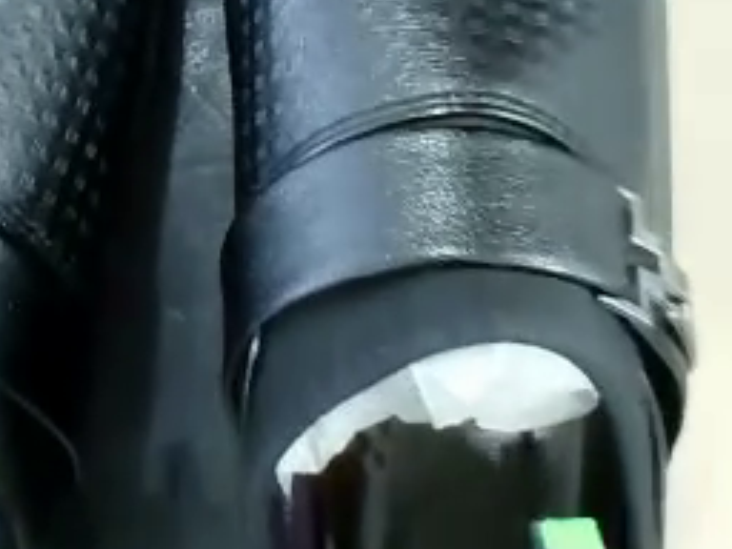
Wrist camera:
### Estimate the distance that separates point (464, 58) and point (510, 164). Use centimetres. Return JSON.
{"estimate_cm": 2.0}

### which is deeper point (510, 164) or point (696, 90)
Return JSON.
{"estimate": "point (696, 90)"}

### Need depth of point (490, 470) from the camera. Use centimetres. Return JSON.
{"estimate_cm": 14.7}

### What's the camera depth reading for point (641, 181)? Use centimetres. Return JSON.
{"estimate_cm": 17.4}

